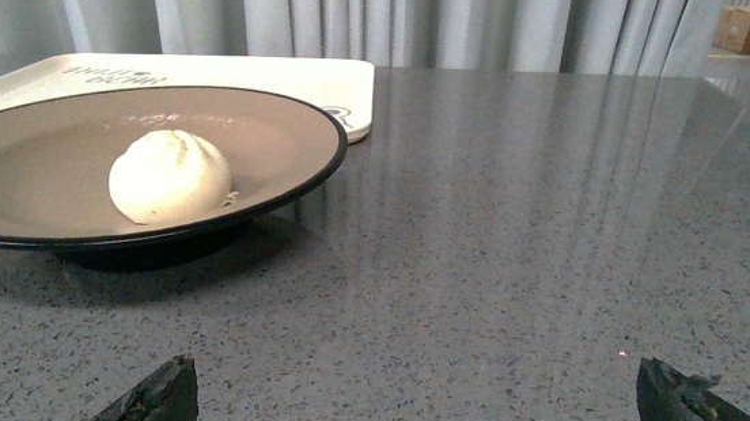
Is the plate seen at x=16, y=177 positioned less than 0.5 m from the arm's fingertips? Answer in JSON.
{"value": true}
